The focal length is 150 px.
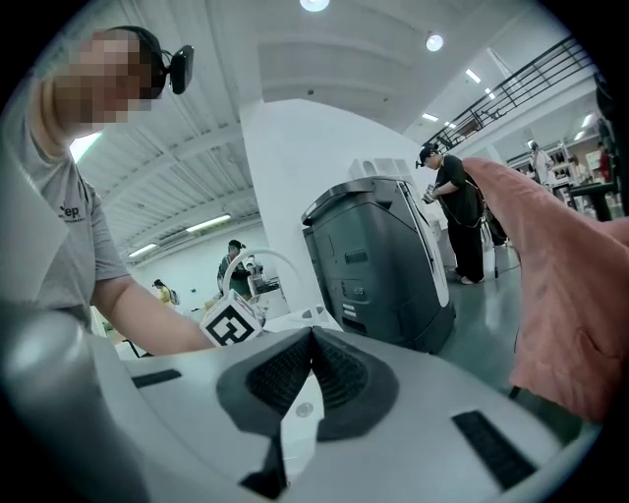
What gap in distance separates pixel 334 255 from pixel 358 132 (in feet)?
8.755

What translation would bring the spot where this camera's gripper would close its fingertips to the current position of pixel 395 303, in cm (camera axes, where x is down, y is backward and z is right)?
(15.9, -45.4, 34.6)

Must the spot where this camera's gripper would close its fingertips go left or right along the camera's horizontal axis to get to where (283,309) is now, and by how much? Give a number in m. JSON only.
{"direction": "left", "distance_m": 0.265}

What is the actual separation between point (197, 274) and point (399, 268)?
474.9cm

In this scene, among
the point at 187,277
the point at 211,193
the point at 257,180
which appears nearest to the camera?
the point at 257,180

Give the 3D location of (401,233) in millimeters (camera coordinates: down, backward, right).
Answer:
(-86, -601, 385)

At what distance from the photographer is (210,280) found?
3.598m

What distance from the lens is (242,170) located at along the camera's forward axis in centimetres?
230.1

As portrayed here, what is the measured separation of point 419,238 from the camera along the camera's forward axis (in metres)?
0.645

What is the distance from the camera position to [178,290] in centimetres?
338.4

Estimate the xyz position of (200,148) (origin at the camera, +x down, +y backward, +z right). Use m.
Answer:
(-1.253, -1.308, -1.369)

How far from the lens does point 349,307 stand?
75.7 centimetres

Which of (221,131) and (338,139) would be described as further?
(338,139)

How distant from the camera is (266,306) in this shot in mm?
1223

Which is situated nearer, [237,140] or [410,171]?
[237,140]

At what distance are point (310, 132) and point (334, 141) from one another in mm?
422

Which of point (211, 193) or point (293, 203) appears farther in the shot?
point (211, 193)

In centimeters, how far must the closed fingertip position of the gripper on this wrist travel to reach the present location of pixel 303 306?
94.8

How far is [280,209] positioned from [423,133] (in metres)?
6.478

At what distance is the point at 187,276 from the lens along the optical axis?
3468 millimetres

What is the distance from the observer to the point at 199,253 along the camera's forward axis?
11.659 feet

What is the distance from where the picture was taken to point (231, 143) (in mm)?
1641

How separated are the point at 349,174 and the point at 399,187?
1621 mm

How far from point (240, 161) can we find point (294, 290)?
2318 millimetres

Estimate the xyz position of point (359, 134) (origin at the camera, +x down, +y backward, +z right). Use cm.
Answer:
(-211.0, -216.8, 79.1)

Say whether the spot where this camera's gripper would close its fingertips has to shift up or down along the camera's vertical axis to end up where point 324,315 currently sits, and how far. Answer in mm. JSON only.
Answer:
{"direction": "down", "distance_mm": 136}

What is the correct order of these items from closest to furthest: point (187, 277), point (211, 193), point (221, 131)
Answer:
point (221, 131) < point (211, 193) < point (187, 277)
